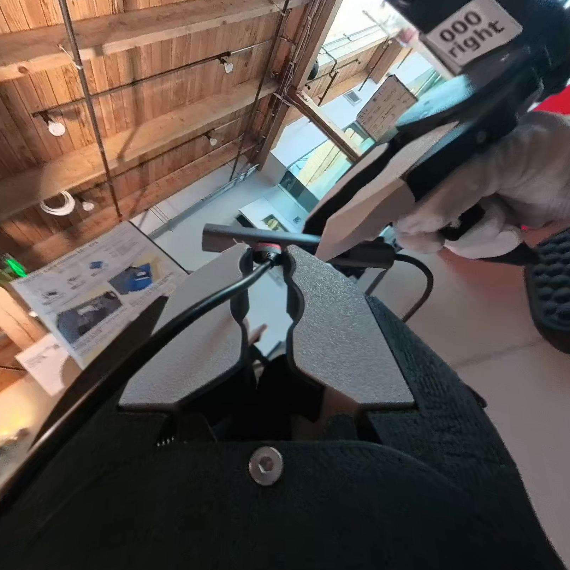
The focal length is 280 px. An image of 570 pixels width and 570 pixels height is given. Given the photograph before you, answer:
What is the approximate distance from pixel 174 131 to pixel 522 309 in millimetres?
4124

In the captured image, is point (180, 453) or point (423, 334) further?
point (423, 334)

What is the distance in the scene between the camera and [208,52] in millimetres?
3254

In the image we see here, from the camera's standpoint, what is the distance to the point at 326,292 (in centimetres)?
9.7

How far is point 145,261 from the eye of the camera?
67.3 cm

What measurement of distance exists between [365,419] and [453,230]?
0.142 meters

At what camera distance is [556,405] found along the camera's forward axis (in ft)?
0.683

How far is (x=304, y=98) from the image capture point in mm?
4581

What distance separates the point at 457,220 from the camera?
0.162 meters

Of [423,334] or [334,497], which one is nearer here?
[334,497]

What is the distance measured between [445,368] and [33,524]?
0.087 meters

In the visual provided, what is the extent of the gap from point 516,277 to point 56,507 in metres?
0.430

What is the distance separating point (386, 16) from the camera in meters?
4.718

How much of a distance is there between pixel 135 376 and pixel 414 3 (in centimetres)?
22.1

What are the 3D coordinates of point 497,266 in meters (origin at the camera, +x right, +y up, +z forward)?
(0.282, 0.027, 0.400)

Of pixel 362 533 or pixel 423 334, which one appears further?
pixel 423 334

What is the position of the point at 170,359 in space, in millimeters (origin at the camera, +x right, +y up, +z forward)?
(-30, -19, 73)

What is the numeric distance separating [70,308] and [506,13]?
29.69 inches

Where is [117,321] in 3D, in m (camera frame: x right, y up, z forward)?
(-0.365, -0.076, 0.595)

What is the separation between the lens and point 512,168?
0.145m

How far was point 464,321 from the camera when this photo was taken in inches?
14.12
